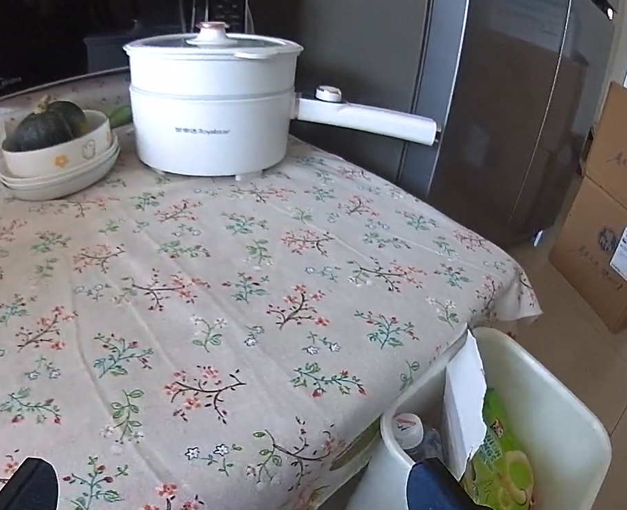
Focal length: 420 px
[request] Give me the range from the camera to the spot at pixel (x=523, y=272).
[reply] 20in
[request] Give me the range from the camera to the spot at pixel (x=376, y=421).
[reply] 13in
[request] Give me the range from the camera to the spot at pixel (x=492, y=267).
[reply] 19in
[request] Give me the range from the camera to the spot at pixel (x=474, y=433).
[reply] 12in
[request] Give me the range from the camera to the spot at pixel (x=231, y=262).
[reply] 16in
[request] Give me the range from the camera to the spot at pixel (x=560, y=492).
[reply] 16in
